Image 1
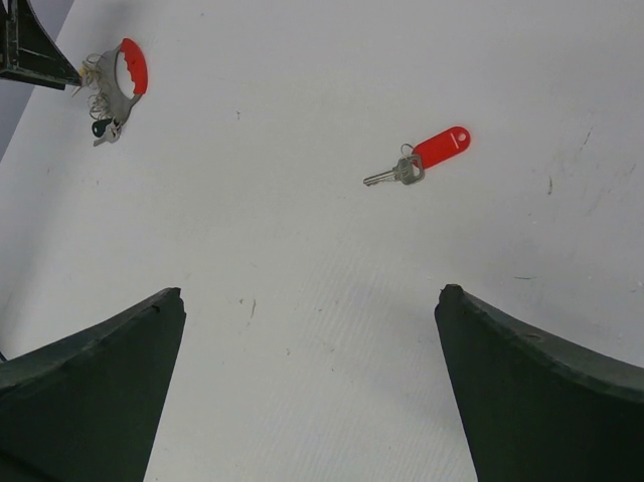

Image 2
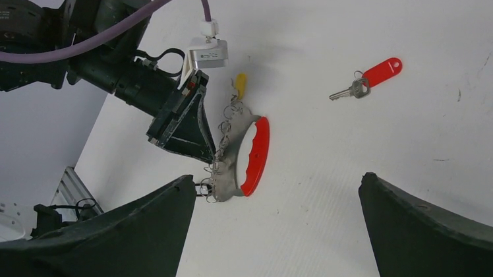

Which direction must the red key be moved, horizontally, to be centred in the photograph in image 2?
left
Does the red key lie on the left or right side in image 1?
right
